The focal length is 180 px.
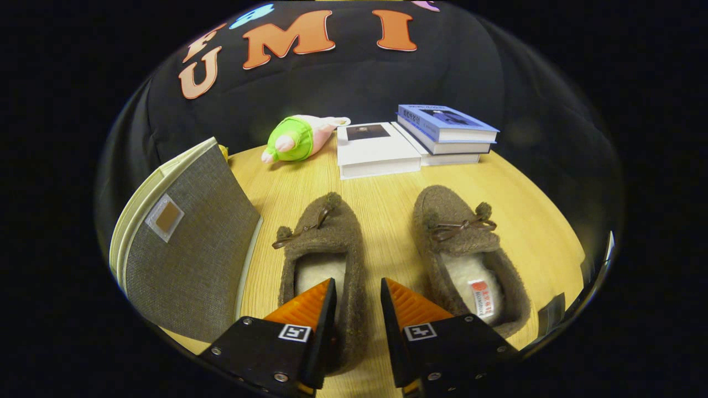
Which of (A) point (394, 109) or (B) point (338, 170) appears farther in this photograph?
(A) point (394, 109)

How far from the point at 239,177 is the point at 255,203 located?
18.4 centimetres

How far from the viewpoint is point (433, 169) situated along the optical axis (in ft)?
1.157

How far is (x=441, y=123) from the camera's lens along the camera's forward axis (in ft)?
0.959

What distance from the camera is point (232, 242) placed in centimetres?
18.2

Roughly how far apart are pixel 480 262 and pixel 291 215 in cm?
26.9

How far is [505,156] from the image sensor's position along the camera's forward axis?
641 mm

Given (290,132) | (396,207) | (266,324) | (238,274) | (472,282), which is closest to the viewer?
(266,324)

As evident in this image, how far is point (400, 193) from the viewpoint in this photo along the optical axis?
301 mm

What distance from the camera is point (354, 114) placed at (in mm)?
597

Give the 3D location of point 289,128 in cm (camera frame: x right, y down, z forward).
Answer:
(-14.7, -19.0, 33.3)

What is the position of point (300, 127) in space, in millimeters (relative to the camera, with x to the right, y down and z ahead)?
(-124, -194, 341)

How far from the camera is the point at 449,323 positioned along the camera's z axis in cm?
6.3

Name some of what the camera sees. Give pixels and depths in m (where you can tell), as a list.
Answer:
- paper books (415, 141): 0.377 m
- grey storage box (188, 260)
- round table (386, 188): 0.316 m

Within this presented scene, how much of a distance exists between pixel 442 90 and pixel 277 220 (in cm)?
75.9

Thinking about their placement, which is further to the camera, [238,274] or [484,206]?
[238,274]

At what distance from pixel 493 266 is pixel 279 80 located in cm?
79.1

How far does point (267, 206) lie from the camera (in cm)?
30.3
